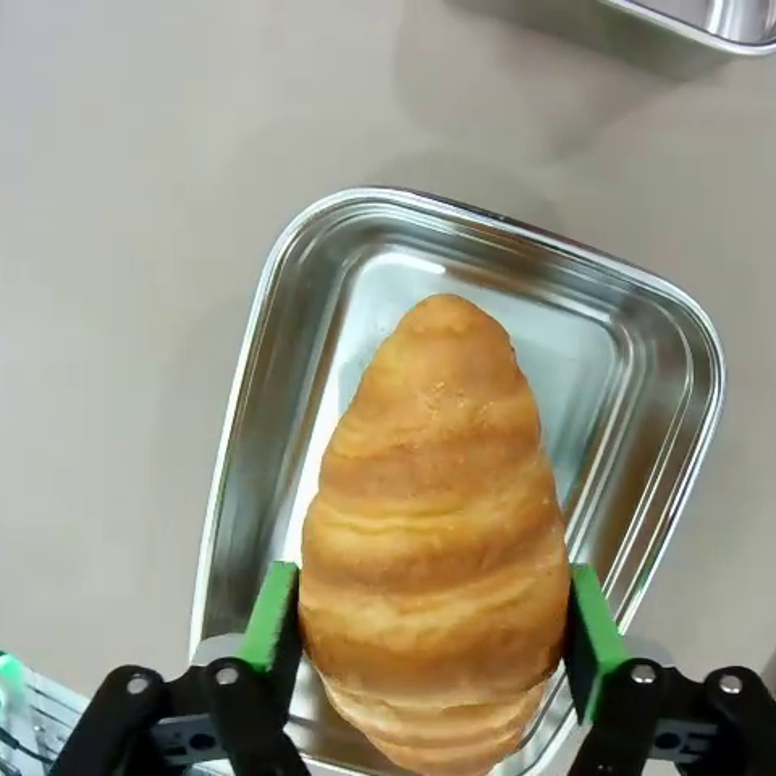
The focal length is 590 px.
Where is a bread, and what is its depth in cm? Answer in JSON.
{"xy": [435, 577], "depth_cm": 10.9}
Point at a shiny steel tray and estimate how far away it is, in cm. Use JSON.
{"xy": [619, 354], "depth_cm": 19.3}
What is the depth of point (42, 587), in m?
0.233
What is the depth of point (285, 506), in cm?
20.5
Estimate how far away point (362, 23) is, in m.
0.173
